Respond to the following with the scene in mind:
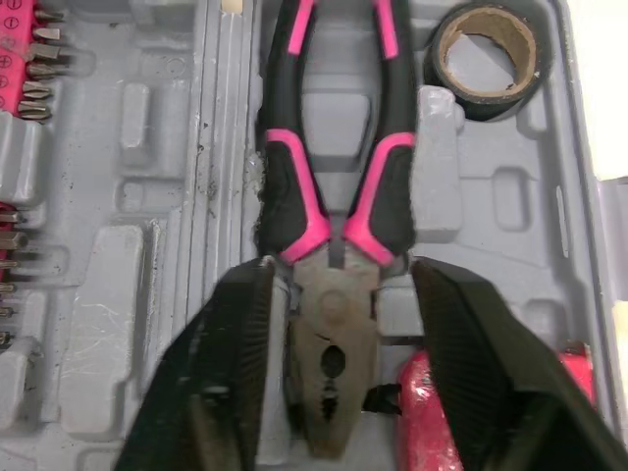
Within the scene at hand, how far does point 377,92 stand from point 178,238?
90 millimetres

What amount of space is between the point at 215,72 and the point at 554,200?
0.126 meters

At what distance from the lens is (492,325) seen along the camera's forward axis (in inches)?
2.67

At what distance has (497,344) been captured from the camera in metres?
0.064

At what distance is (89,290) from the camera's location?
11.7 cm

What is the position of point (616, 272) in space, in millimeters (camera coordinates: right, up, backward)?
(95, -11, -118)

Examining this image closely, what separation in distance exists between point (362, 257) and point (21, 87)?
12.8 centimetres

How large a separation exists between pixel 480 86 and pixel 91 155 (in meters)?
0.144

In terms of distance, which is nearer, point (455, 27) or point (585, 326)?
point (585, 326)

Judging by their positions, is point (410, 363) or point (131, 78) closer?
point (410, 363)

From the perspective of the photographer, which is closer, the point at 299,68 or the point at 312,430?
the point at 312,430

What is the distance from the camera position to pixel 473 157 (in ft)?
0.455

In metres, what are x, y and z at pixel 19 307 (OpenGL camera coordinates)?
(-0.094, -0.022, -0.120)

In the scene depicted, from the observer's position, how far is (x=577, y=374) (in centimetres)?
11.3

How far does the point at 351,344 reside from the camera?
0.112m

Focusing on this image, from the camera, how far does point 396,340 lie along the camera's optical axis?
126mm

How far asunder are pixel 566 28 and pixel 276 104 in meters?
0.110

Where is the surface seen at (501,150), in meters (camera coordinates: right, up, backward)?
(0.069, 0.032, -0.140)

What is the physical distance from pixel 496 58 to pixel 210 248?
0.129 meters

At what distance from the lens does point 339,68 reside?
0.481 ft

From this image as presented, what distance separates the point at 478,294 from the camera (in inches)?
2.96
